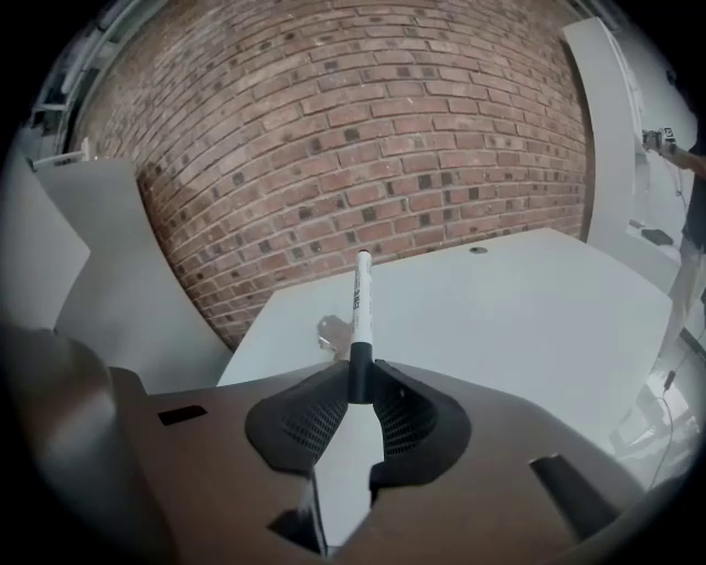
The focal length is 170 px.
What's the distance from my viewpoint to the surface at column 288, row 140, in mm?
It's roughly 361 mm from the lens.
Say the depth of the surface at column 257, row 204. Report lengths in mm.
I'd estimate 442 mm.
Compute the norm of the vector from the surface at column 237, row 238 to the surface at column 232, row 226. Report lengths in mm.
That's roughly 45 mm.
How far apart, point to point, are the surface at column 391, row 244 and the surface at column 469, row 362, in mm?
Around 412 mm.
For the surface at column 391, row 244 and the surface at column 373, row 170, whose distance to the camera is larger?
Probably the surface at column 391, row 244.
Please estimate how far the surface at column 257, row 204 lies from the surface at column 288, row 140. Report lengths in mm.
My estimate is 210 mm.
closer one? the surface at column 237, row 238 / the surface at column 469, row 362
The surface at column 469, row 362 is closer to the camera.
Guess how far the surface at column 232, row 226 is from the lens. Report lengths in mm.
The depth is 465 mm.
